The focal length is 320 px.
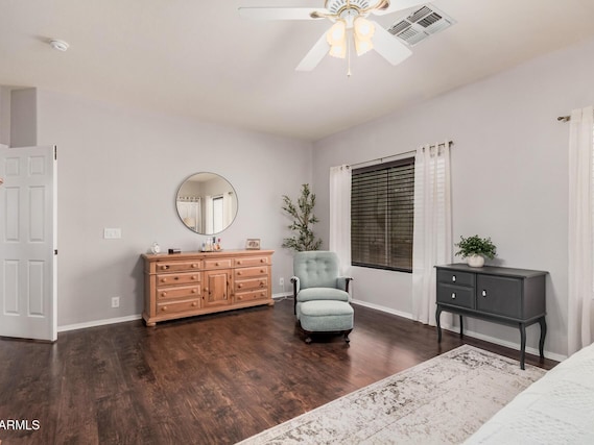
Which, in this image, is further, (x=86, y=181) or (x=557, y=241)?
(x=86, y=181)

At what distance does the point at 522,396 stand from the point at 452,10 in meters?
2.47

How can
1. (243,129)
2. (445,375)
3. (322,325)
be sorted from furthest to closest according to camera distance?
(243,129) → (322,325) → (445,375)

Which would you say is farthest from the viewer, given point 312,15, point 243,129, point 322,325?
point 243,129

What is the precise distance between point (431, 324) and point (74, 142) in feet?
15.8

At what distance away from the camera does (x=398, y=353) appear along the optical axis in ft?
9.99

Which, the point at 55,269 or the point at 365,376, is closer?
the point at 365,376

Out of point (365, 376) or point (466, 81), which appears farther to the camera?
point (466, 81)

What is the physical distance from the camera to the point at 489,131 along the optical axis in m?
3.37

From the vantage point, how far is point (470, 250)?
3.27 m

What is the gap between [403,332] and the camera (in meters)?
3.63

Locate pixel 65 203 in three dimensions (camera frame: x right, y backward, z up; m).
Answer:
(-2.74, -3.83, 0.22)

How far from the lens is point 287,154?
566 centimetres

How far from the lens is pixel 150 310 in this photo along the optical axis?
3919 millimetres

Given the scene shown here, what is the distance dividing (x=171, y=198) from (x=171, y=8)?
2678 mm

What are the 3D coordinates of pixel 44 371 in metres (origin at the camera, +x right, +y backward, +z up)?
(-2.12, -2.71, -1.25)

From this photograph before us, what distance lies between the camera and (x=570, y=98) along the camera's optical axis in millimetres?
2808

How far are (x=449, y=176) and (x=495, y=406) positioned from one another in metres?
2.42

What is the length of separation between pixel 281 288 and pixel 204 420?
3485 millimetres

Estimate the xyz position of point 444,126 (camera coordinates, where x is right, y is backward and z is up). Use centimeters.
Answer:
(174, -379, 114)

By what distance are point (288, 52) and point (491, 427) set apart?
2.92 meters

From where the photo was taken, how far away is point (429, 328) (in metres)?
3.75

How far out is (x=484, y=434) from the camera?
887 millimetres
